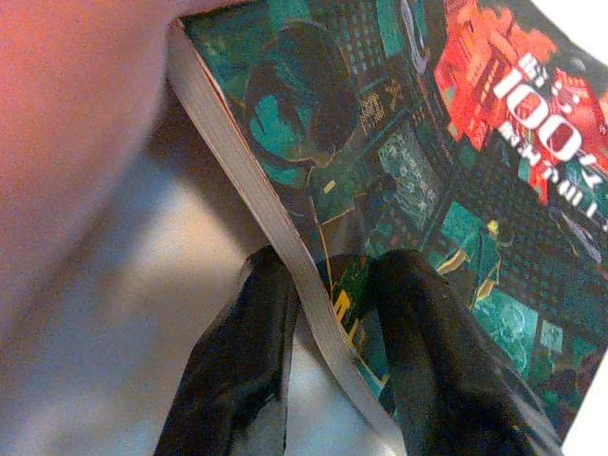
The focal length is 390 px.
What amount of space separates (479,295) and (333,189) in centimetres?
5.9

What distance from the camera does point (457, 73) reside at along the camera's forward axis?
134 mm

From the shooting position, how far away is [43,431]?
0.263 ft

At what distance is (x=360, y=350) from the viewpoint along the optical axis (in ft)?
0.301

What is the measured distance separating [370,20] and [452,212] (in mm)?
61

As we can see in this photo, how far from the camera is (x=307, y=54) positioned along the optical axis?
0.292 feet

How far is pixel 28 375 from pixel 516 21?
0.203m

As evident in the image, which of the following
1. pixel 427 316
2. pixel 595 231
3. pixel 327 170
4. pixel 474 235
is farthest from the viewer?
pixel 595 231

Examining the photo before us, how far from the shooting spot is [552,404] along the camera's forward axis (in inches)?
4.64

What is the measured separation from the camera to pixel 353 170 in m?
0.096

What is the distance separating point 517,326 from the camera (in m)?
0.118

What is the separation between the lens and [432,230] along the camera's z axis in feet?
0.367

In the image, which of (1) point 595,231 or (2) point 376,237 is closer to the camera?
(2) point 376,237

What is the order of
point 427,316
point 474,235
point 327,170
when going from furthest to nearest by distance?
1. point 474,235
2. point 327,170
3. point 427,316

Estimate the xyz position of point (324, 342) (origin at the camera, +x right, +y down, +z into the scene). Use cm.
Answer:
(0.3, 2.7, 9.4)

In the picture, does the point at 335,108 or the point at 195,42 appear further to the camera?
the point at 335,108

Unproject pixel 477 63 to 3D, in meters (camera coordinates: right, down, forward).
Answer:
(0.061, -0.062, 0.141)

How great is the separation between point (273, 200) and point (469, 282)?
0.224ft

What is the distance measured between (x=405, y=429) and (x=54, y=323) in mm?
78

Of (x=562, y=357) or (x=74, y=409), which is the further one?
(x=562, y=357)

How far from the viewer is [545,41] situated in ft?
0.545

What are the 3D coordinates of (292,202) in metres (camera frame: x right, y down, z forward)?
(-0.004, -0.006, 0.082)

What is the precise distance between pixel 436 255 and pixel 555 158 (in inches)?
3.09
